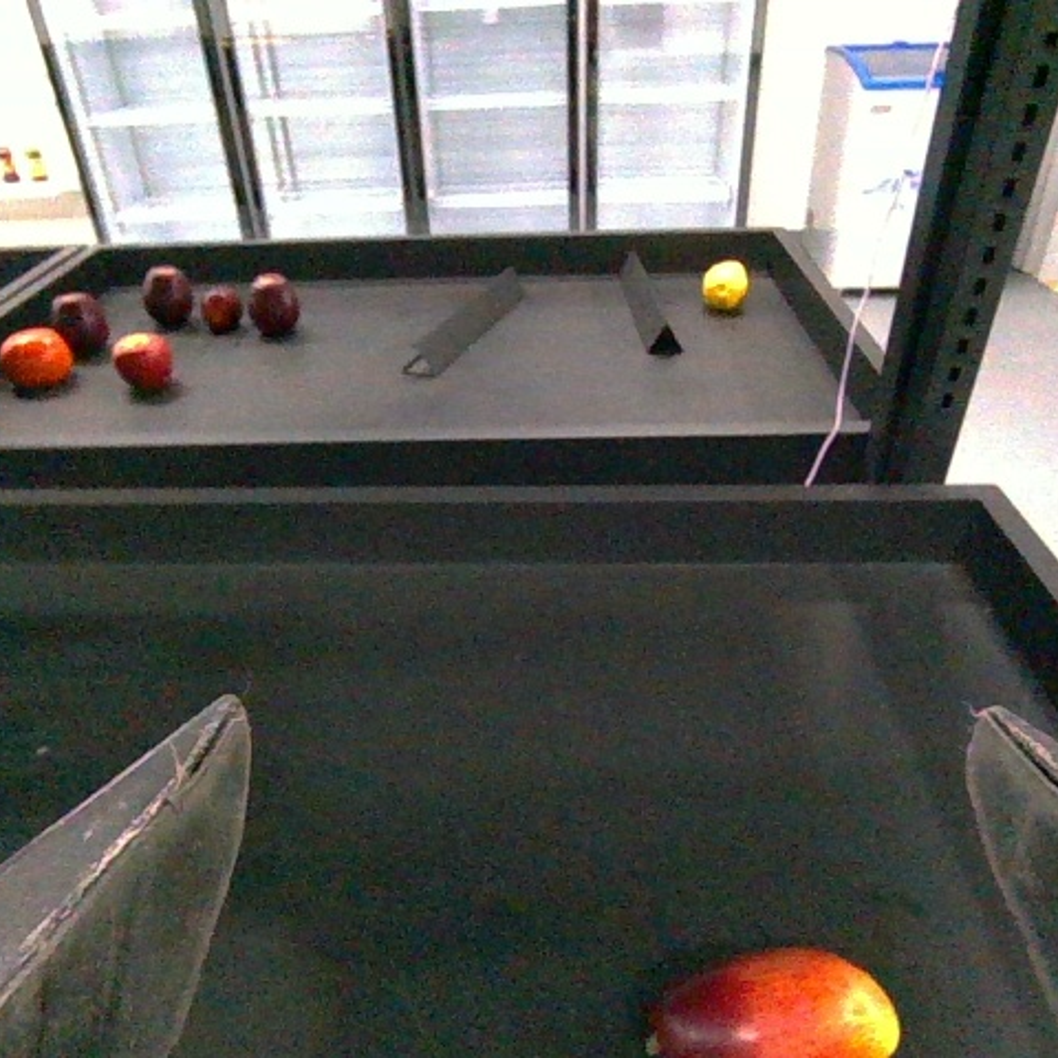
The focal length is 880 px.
Hey, how wide's the apple at (x=142, y=358), in mm? Tell me briefly. About 68 millimetres.
The black post at (x=1012, y=45) or the apple at (x=142, y=358): which one is nearer the camera? Answer in a sentence. The black post is nearer.
I want to know how far the elongated fruit at (x=792, y=1001) is from the camera. In mm, please. Tell me briefly. 419 millimetres.
